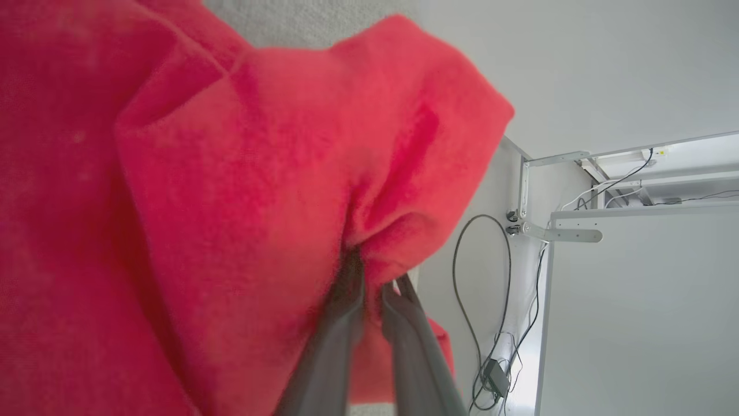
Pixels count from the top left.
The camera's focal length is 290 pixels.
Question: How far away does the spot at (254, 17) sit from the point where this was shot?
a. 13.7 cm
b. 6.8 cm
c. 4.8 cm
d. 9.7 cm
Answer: a. 13.7 cm

